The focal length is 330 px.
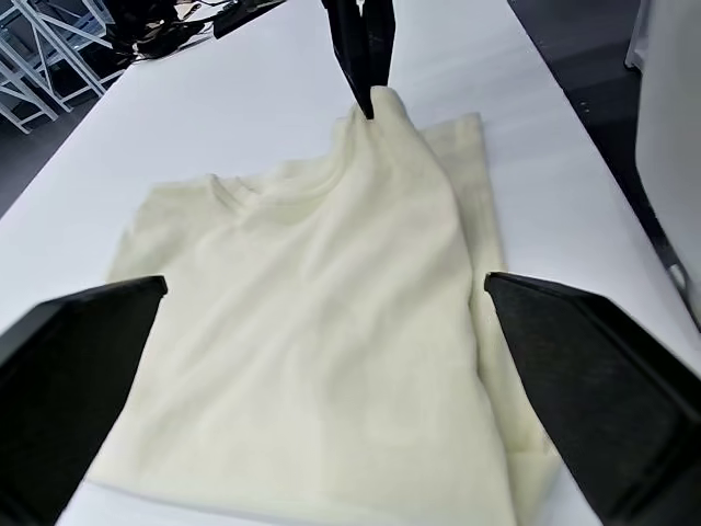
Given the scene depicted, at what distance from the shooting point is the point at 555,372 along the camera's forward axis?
0.224 feet

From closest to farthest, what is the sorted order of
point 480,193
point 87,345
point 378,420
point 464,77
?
point 87,345 < point 378,420 < point 480,193 < point 464,77

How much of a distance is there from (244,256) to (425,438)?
18.6 centimetres

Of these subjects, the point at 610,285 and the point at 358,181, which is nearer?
the point at 610,285

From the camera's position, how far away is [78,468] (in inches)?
2.51

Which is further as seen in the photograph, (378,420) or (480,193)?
(480,193)

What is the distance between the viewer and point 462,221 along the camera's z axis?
0.679 ft

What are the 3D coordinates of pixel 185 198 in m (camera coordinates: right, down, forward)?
(-0.160, -0.077, 0.325)

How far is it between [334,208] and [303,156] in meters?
0.09

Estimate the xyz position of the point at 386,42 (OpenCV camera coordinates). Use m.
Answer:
(0.022, -0.139, 0.196)

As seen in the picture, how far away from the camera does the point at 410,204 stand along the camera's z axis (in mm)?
222

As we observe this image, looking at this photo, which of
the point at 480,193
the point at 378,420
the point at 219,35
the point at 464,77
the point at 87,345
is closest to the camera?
the point at 87,345

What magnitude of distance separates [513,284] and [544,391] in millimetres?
26

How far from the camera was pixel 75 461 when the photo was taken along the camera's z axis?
6.3cm

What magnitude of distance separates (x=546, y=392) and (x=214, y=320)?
216mm

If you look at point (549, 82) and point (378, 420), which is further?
point (549, 82)

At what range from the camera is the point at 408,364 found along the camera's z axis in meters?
0.17

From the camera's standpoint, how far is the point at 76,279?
321 mm

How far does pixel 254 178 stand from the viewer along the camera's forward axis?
0.32 m

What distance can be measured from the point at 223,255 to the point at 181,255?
0.05 m

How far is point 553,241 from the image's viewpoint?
0.603 feet

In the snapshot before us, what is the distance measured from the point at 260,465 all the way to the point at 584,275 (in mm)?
191

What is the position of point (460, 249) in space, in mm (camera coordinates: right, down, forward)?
(65, -17, 194)
